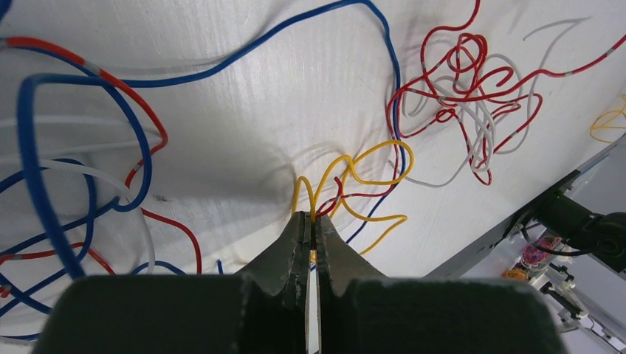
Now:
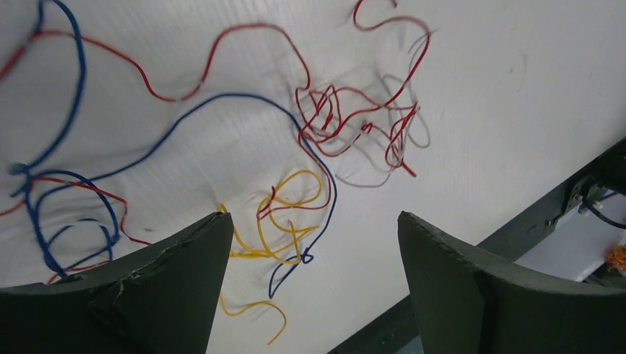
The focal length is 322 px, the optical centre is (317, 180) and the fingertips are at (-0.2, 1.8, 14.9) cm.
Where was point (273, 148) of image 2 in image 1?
[357, 102]
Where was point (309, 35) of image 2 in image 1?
out of view
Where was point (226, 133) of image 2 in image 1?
[317, 65]
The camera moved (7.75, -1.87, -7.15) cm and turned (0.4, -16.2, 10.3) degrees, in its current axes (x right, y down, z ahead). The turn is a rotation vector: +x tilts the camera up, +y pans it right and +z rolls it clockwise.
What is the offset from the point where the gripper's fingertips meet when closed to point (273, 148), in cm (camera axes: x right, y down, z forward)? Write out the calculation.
In image 1: (357, 102)
Lens distortion: small
Corrected for the turn = (357, 102) rotated by (-0.4, 16.2, -10.3) degrees = (439, 84)
Shift in x = 439 − 273 = 166 px
Pixels from centre = 439 − 317 = 122 px
Depth = (focal length × move right − pixels from centre × move ahead) / shift = (322 × 7.75 − 122 × (-7.15)) / 166 = (2495.5 − (-872.3)) / 166 = 3367.8 / 166 = 20.3 cm
Right of the camera = (x − centre x) × depth / focal length = (273 − 317) × 20.3 / 322 = -2.8 cm
Down from the camera = (y − centre y) × depth / focal length = (148 − 180) × 20.3 / 322 = -2.0 cm
From the fingertips = (right, down, depth) − fingertips = (-2.8, -2.0, 20.3) − (-0.2, 1.8, 14.9) = (-2.6, -3.8, 5.4) cm
Is that point where the fingertips would close? no
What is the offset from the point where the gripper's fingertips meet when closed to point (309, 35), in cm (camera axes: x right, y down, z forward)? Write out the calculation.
In image 1: out of view, so can't triangulate
Depth by eye ≈ 17.6 cm
Right of the camera = (x − centre x) × depth / focal length = (309 − 317) × 17.6 / 322 = -0.4 cm
Down from the camera = (y − centre y) × depth / focal length = (35 − 180) × 17.6 / 322 = -7.9 cm
From the fingertips = (right, down, depth) − fingertips = (-0.4, -7.9, 17.6) − (-0.2, 1.8, 14.9) = (-0.2, -9.7, 2.7) cm
Is that point where the fingertips would close? no
